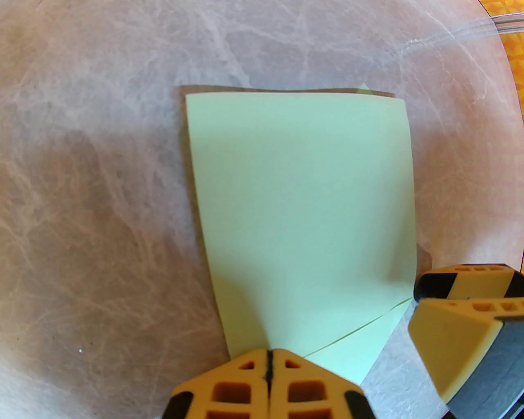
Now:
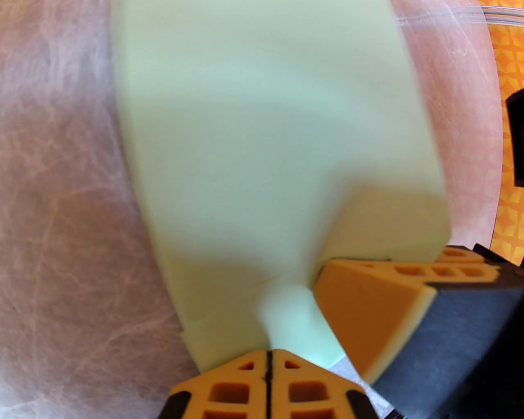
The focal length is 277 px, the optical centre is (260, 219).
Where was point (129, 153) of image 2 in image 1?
[218, 306]
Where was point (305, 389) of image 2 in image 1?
on the gripper
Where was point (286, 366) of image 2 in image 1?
on the gripper
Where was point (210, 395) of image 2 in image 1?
on the gripper
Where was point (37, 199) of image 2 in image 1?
[152, 341]
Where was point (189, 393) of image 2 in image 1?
on the gripper
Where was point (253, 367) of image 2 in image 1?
on the gripper
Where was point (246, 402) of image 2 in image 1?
on the gripper
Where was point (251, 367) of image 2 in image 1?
on the gripper
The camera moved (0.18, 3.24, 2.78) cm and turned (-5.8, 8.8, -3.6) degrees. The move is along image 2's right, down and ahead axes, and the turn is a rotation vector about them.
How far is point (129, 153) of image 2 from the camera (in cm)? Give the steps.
Match in image 1: (218, 306)
Lens distortion: too large to triangulate
Depth ~ 5.5 cm
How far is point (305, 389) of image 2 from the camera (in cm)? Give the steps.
Match in image 1: it moves with the camera, so can't triangulate
Depth ~ 6.9 cm
